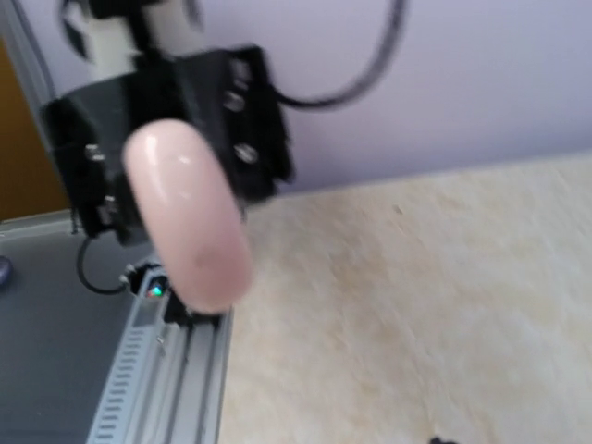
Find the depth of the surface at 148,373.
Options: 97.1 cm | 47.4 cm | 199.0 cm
47.4 cm
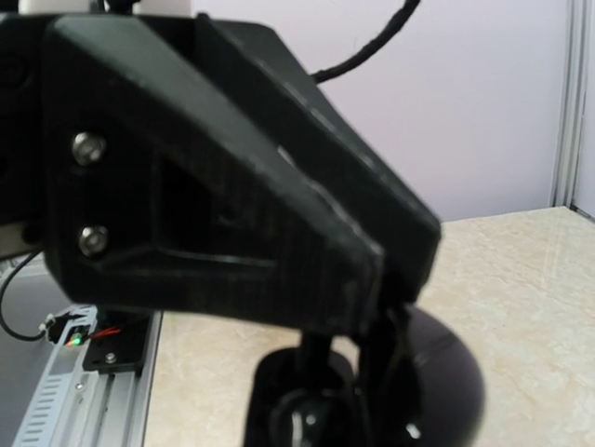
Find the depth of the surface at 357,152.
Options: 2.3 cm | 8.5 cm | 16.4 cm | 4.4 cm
8.5 cm
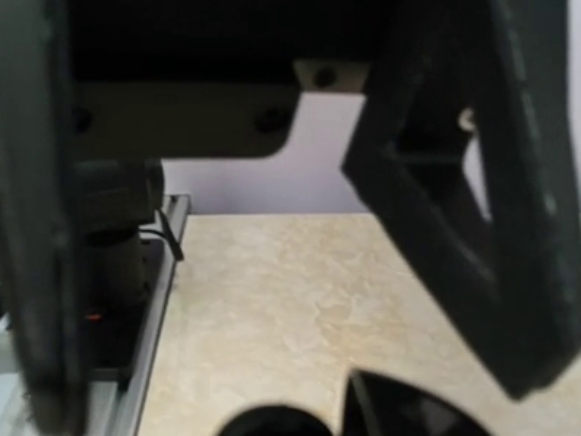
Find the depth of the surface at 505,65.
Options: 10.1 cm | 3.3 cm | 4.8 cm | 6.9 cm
10.1 cm
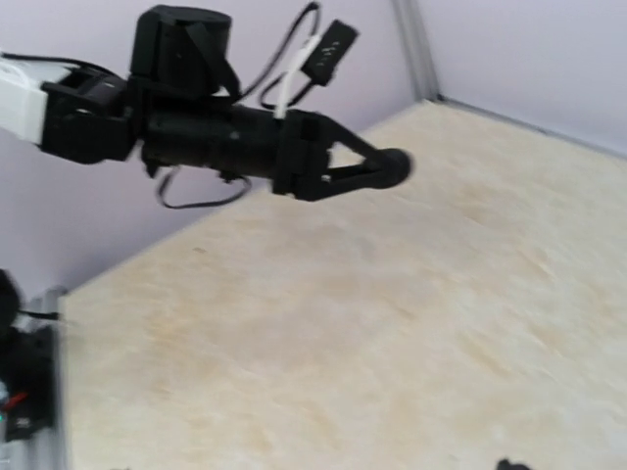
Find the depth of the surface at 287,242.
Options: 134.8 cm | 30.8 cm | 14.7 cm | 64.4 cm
64.4 cm
